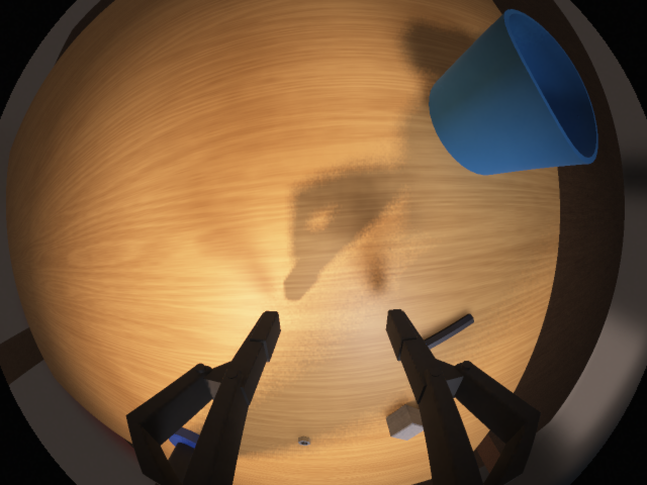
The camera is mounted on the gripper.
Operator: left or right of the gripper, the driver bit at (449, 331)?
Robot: right
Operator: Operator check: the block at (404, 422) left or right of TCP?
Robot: right
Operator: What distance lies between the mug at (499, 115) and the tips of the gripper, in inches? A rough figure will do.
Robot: around 6 inches
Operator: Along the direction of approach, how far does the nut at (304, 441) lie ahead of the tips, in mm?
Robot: around 9 millimetres
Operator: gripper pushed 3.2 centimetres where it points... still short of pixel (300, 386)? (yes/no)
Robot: no
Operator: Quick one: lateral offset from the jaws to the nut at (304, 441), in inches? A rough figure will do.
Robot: left 1 inch
